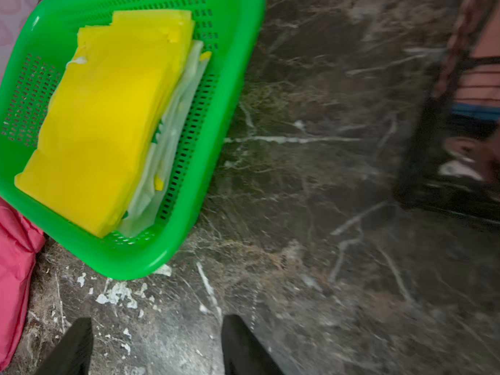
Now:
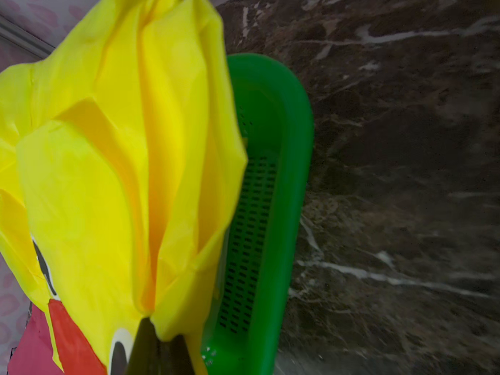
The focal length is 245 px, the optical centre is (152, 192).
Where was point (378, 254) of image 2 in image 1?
[295, 123]
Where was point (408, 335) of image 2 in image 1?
[307, 177]
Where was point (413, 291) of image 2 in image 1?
[314, 146]
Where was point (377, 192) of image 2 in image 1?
[300, 77]
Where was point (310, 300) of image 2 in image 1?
[242, 167]
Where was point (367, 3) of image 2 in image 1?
out of view
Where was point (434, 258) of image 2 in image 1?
[331, 119]
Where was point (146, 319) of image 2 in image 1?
moved
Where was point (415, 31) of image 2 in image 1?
out of view
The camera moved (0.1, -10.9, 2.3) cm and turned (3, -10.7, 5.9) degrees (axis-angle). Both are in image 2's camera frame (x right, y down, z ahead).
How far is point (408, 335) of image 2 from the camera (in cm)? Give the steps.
In image 1: (307, 177)
Lens distortion: small, but non-square pixels can throw off triangulation
Estimated depth ≈ 16.6 cm
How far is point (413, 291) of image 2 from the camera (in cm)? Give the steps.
In image 1: (314, 146)
Lens distortion: small, but non-square pixels can throw off triangulation
Estimated depth ≈ 16.8 cm
